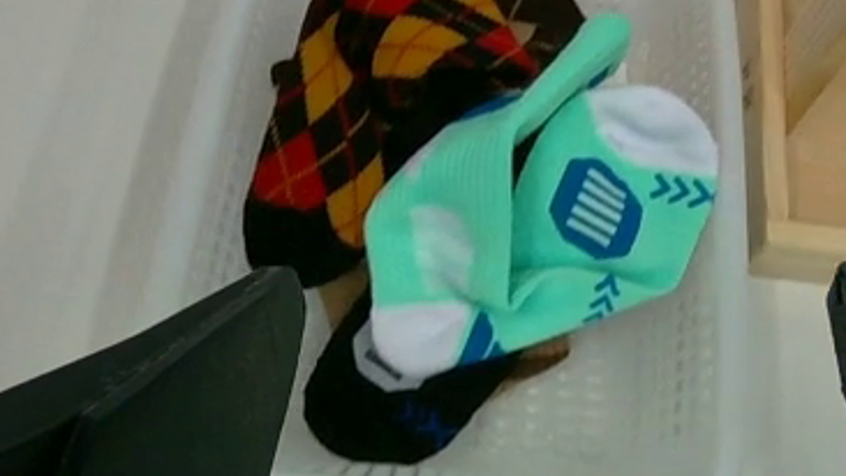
sideways alignment to the basket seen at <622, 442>: Right: 3.7cm
fingertips to the black sock seen at <370, 424>: 32.4cm
the basket forward offset from the jaw tips along the gripper's axis: 12.1cm
